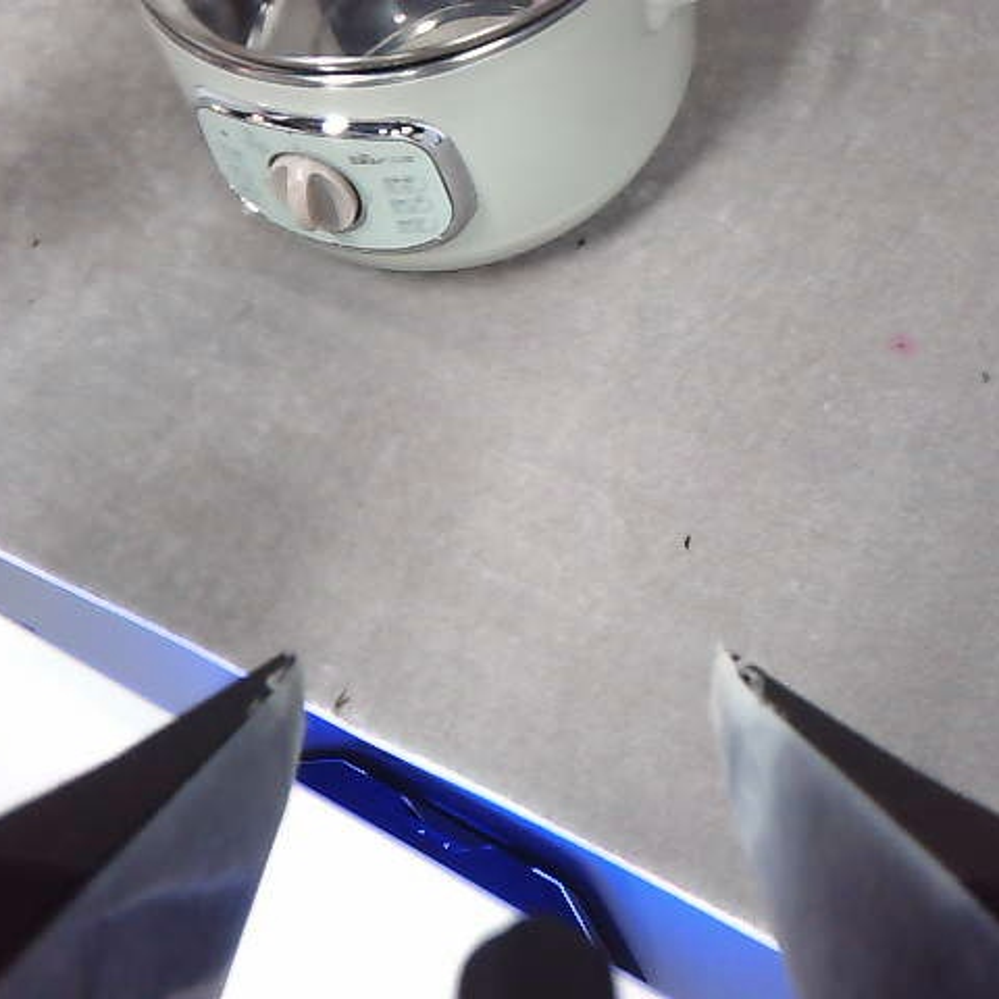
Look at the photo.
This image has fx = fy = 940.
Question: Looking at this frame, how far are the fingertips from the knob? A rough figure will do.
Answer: Roughly 12 inches.

